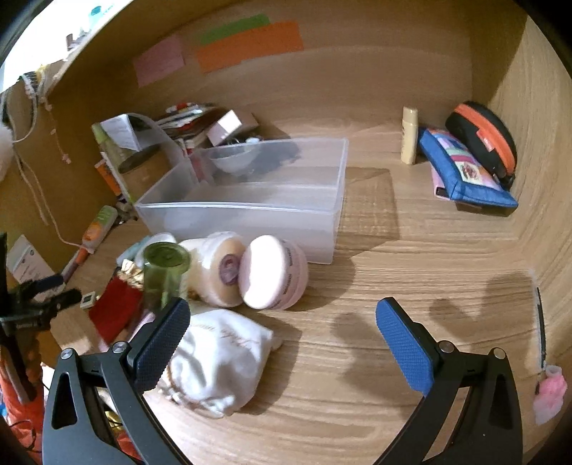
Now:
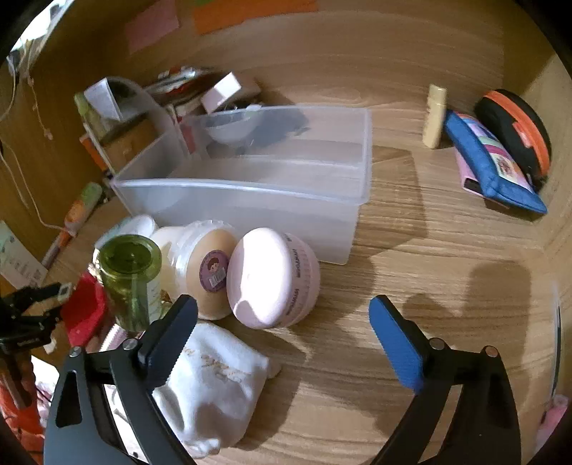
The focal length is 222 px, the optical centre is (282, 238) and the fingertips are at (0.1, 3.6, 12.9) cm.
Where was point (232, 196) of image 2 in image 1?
[239, 213]
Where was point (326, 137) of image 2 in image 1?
[313, 164]
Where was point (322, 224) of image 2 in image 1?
[308, 232]
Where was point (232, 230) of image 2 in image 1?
[241, 238]
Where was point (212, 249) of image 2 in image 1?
[227, 253]
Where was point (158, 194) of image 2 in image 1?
[176, 215]
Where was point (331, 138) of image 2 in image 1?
[317, 164]
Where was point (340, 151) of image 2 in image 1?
[323, 175]
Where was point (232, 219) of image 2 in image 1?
[240, 231]
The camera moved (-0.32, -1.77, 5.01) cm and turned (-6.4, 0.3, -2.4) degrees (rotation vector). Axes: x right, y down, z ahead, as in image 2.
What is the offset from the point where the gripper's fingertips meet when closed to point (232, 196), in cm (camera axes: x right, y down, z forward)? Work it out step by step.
Same point in image 1: (239, 213)
Lens distortion: too large to triangulate
Depth by eye ~ 14.5 cm
Right of the camera ~ -3.3 cm
Down from the camera ~ -2.9 cm
From the fingertips = (right, down, depth) - fingertips = (-3.3, -2.9, 14.5) - (0.1, 3.6, 12.9) = (-3.4, -6.5, 1.6) cm
Between the fingers? no
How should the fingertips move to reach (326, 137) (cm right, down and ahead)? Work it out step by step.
Same point in image 1: (313, 164)
Lens distortion: small
Corrected for the turn = (313, 164) rotated by (6.4, -0.3, 2.4) degrees = (317, 137)
Disparity in x = 317 - 326 = -9 px, too small to triangulate
Depth by eye ~ 24.3 cm
Right of the camera ~ 5.3 cm
Down from the camera ~ -12.1 cm
From the fingertips = (right, down, depth) - fingertips = (5.3, -12.1, 24.3) - (0.1, 3.6, 12.9) = (5.2, -15.7, 11.4) cm
Between the fingers? no
